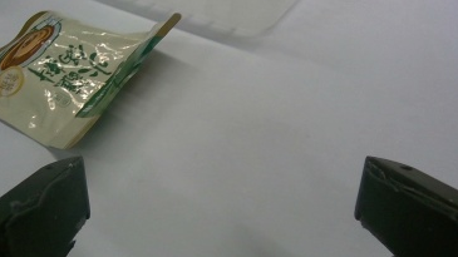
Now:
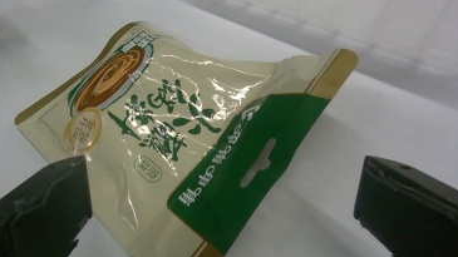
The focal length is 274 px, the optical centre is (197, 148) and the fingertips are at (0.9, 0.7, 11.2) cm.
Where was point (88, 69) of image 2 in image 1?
[9, 44]
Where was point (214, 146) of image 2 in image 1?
[105, 82]
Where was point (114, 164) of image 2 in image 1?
[35, 100]
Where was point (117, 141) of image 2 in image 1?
[36, 85]
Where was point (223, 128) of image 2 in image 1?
[113, 72]
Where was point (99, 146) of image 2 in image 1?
[22, 90]
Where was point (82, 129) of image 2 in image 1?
[7, 82]
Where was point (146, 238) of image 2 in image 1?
[60, 134]
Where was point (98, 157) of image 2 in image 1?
[22, 98]
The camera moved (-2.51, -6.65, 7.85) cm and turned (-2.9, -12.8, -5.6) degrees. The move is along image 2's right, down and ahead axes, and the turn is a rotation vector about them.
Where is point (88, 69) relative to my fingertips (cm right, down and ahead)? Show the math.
In image 1: (9, 44)
Lens distortion: small
Without the rotation = (9, 44) rotated by (2.9, 12.8, 5.6) degrees = (96, 27)
Shift in y = 27 - 69 = -42 px
Pixels from centre = 27 - 148 = -121 px
Depth = (focal length * move down - pixels from centre * move ahead) / shift = (274 * (-6.65) - (-121) * 7.85) / (-42) = (-1822.1 - (-949.85)) / (-42) = -872.25 / (-42) = 20.8 cm
Right of the camera = (x - centre x) * depth / focal length = (88 - 197) * 20.8 / 274 = -8.3 cm
Down from the camera = (y - centre y) * depth / focal length = (69 - 148) * 20.8 / 274 = -6.0 cm
Offset = (right, down, depth) - fingertips = (-8.3, -6.0, 20.8) - (0.9, 0.7, 11.2) = (-9.2, -6.7, 9.6) cm
Between the fingers? no
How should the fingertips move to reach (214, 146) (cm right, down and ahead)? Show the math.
In image 1: (105, 82)
Lens distortion: small
Without the rotation = (105, 82) rotated by (2.9, 12.8, 5.6) degrees = (176, 65)
Shift in y = 65 - 146 = -81 px
Pixels from centre = 65 - 148 = -83 px
Depth = (focal length * move down - pixels from centre * move ahead) / shift = (274 * (-6.65) - (-83) * 7.85) / (-81) = (-1822.1 - (-651.55)) / (-81) = -1170.55 / (-81) = 14.5 cm
Right of the camera = (x - centre x) * depth / focal length = (214 - 197) * 14.5 / 274 = 0.9 cm
Down from the camera = (y - centre y) * depth / focal length = (146 - 148) * 14.5 / 274 = -0.1 cm
Offset = (right, down, depth) - fingertips = (0.9, -0.1, 14.5) - (0.9, 0.7, 11.2) = (0.0, -0.8, 3.3) cm
Between the fingers? no
